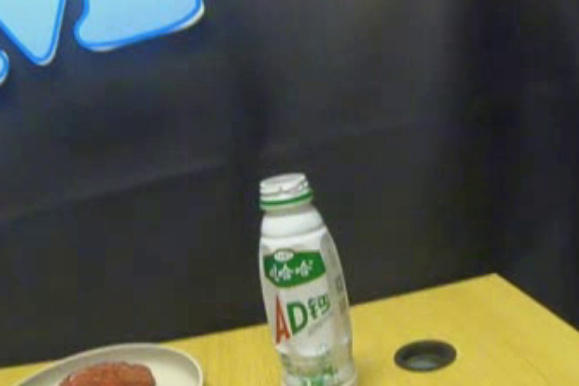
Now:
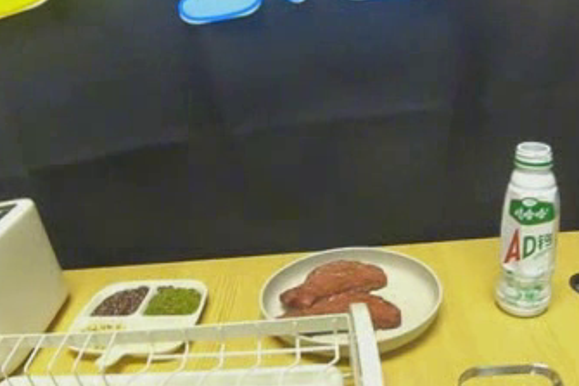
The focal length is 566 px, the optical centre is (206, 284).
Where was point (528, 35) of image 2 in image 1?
[319, 60]
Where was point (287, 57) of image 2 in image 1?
[43, 129]
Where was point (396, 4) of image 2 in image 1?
[151, 48]
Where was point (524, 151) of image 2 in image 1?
[269, 187]
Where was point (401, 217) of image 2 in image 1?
[190, 302]
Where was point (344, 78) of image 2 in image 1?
[99, 144]
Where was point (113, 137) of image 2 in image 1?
out of view
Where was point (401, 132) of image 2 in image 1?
[174, 199]
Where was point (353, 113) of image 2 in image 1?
[114, 183]
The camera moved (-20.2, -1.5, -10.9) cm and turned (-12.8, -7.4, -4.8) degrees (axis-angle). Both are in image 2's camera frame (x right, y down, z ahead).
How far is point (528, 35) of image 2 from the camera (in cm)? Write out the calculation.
Same point in image 1: (319, 60)
Lens distortion: too large to triangulate
Depth by eye ≈ 58.9 cm
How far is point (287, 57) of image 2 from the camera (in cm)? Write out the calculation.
Same point in image 1: (43, 129)
Lens distortion: too large to triangulate
Depth by eye ≈ 67.7 cm
